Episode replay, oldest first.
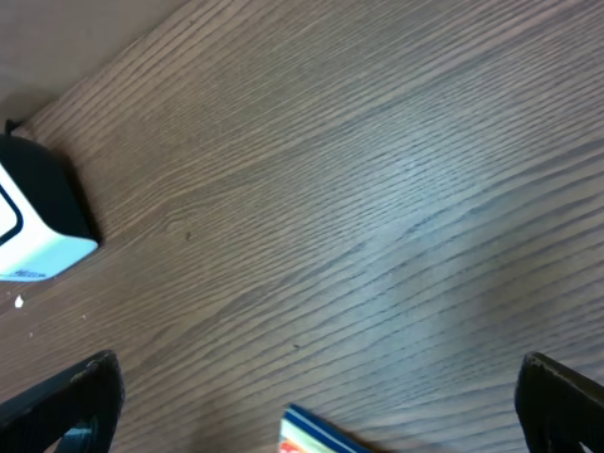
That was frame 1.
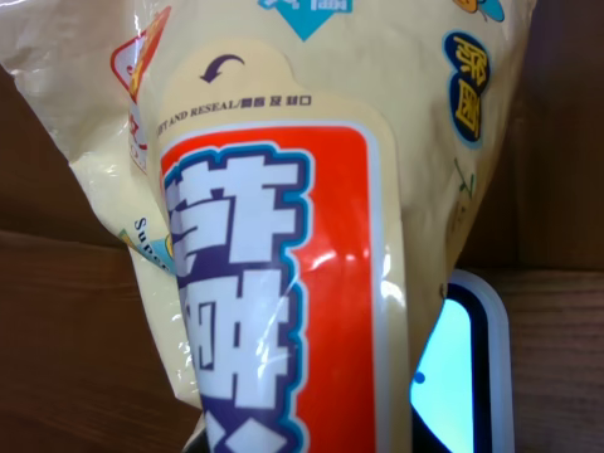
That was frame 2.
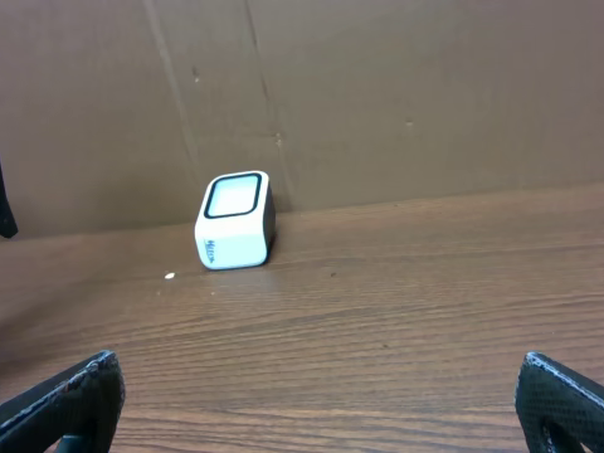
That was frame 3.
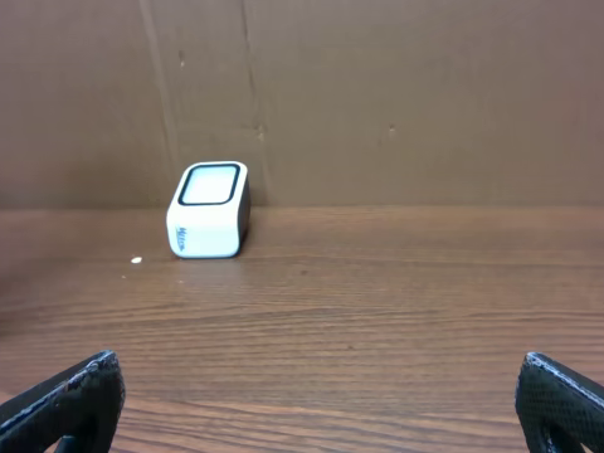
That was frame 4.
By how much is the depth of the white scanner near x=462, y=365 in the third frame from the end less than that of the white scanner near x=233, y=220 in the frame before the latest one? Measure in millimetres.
353 millimetres.
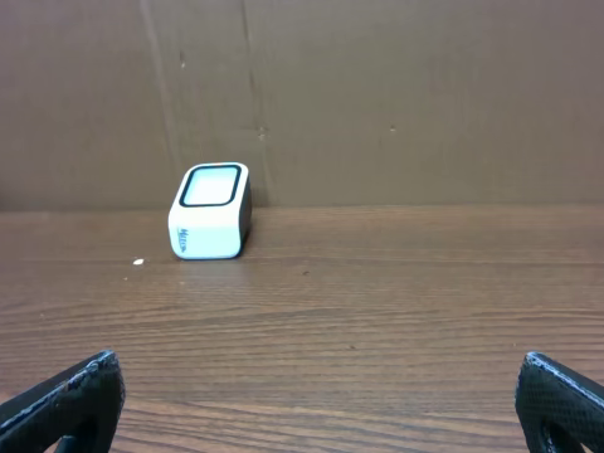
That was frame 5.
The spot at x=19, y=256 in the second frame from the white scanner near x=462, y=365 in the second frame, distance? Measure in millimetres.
Approx. 565 millimetres.
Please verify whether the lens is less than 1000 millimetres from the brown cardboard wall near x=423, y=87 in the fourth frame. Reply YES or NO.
YES.
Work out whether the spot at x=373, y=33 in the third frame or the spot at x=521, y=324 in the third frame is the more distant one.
The spot at x=373, y=33 in the third frame.
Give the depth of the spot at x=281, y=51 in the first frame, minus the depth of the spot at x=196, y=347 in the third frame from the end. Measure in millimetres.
-75 millimetres.
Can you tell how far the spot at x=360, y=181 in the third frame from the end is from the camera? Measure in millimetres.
Approx. 620 millimetres.
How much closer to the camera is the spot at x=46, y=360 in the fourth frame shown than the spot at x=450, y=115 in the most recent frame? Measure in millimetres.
177 millimetres.
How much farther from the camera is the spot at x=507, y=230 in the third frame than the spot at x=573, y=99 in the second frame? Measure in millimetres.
320 millimetres.
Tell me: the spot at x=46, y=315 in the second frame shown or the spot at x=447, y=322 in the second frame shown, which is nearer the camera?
The spot at x=447, y=322 in the second frame shown.
